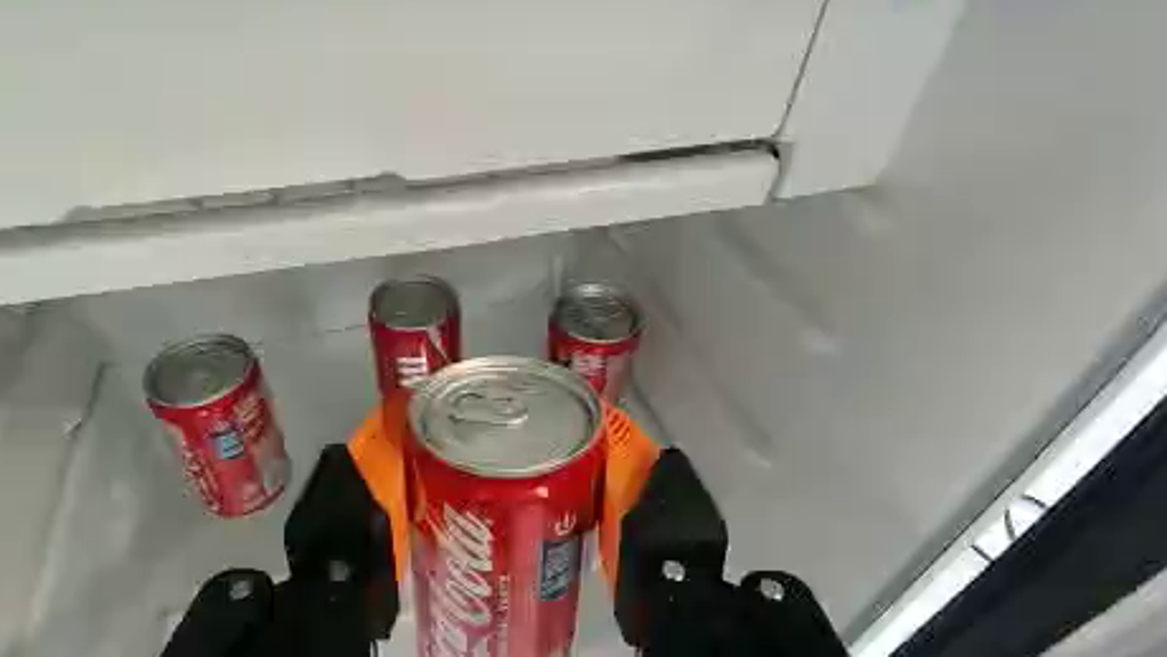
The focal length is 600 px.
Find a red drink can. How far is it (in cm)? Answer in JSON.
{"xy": [597, 323], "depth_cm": 36.7}
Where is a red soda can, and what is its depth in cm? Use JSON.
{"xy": [412, 310], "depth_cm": 36.9}
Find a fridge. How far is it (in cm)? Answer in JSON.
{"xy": [846, 19], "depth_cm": 17.6}
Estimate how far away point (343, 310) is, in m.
0.510
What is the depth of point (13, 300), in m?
0.159
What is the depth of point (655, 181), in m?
0.198
